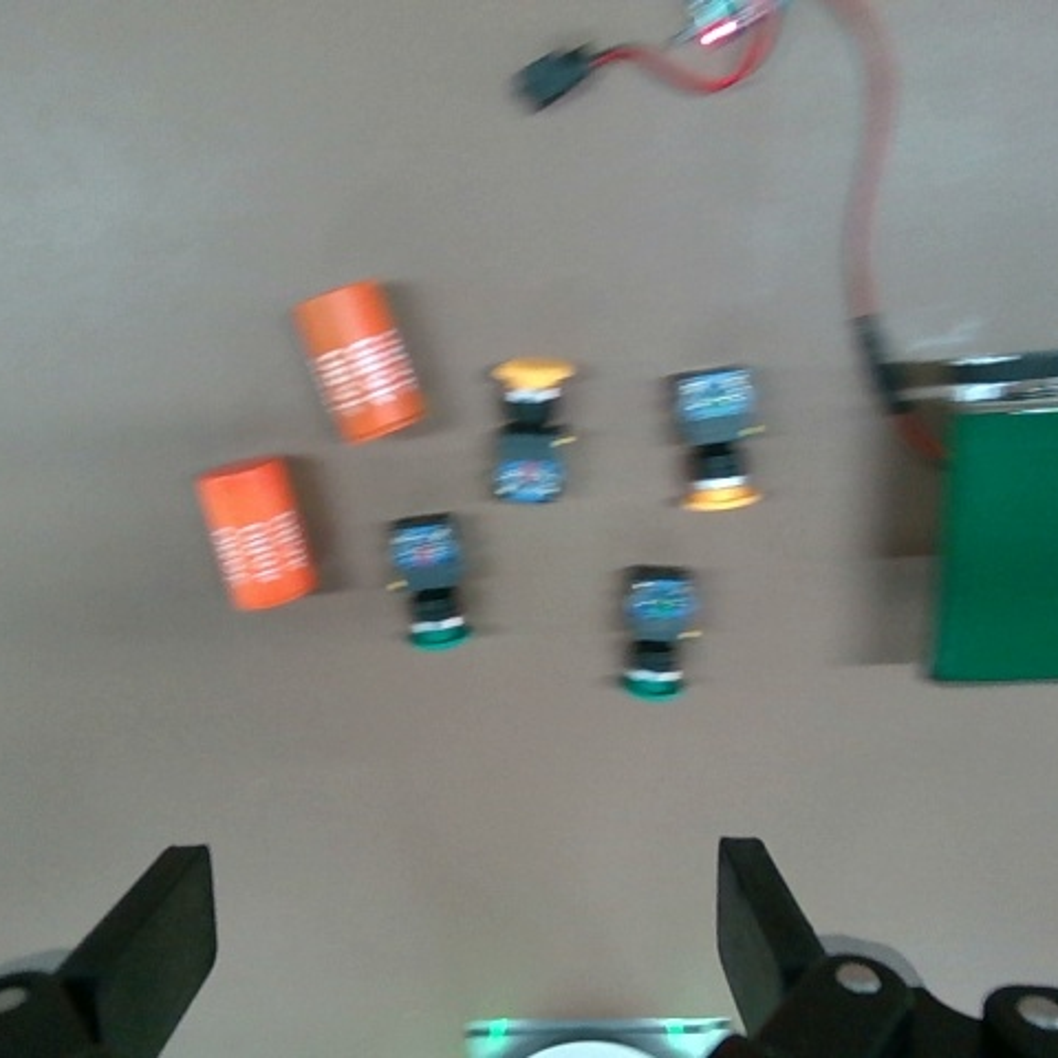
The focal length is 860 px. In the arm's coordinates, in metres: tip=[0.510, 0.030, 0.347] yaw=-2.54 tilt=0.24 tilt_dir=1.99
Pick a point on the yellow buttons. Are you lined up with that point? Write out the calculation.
Yellow buttons: at (530, 430)
Spot straight below the gripper: (531, 459)
Offset right in the image ≈ -0.001 m
Offset up in the image ≈ 0.016 m
Image right, in the arm's axes = (cos(yaw), sin(yaw)) = (cos(-2.54), sin(-2.54)) = (-0.824, -0.566)
Image up, in the arm's axes = (-sin(yaw), cos(yaw)) = (0.566, -0.824)
Move = offset right · image right + offset up · image up = -0.001 · (-0.824, -0.566) + 0.016 · (0.566, -0.824) = (0.010, -0.013) m
New position = tip + move = (0.510, 0.030) + (0.010, -0.013) = (0.520, 0.017) m
Distance to move = √(0.010² + (-0.013)²) = 0.016 m
Lined up (within 0.02 m)? 0.016 < 0.02, so yes
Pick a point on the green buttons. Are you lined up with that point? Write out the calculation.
Green buttons: at (433, 583)
Spot straight below the gripper: (531, 459)
Offset right in the image ≈ -0.059 m
Offset up in the image ≈ -0.074 m
Image right, in the arm's axes = (cos(yaw), sin(yaw)) = (cos(-2.54), sin(-2.54)) = (-0.824, -0.566)
Image up, in the arm's axes = (-sin(yaw), cos(yaw)) = (0.566, -0.824)
Move = offset right · image right + offset up · image up = -0.059 · (-0.824, -0.566) + (-0.074) · (0.566, -0.824) = (0.007, 0.094) m
New position = tip + move = (0.510, 0.030) + (0.007, 0.094) = (0.517, 0.124) m
Distance to move = √(0.007² + 0.094²) = 0.094 m
Lined up (within 0.02 m)? 0.094 ≥ 0.02, so no
